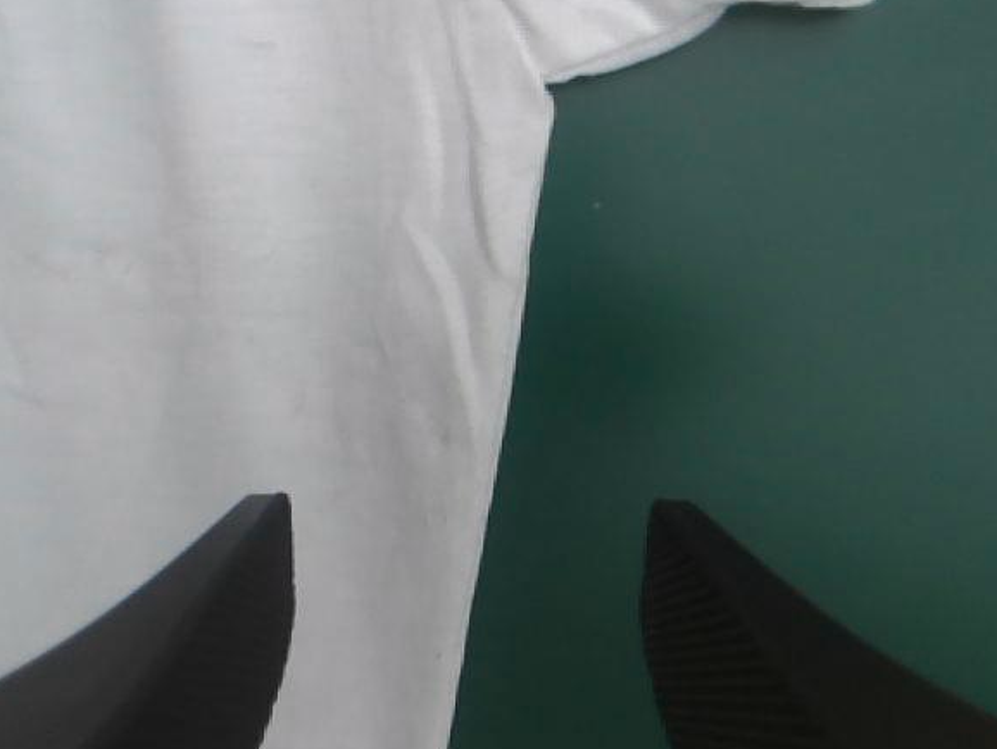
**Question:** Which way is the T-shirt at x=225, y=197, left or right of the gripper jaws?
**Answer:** Left.

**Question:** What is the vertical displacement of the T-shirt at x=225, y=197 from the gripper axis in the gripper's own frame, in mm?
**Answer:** Up by 36 mm.

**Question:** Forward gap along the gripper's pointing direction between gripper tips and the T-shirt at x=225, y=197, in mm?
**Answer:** Approx. 77 mm.

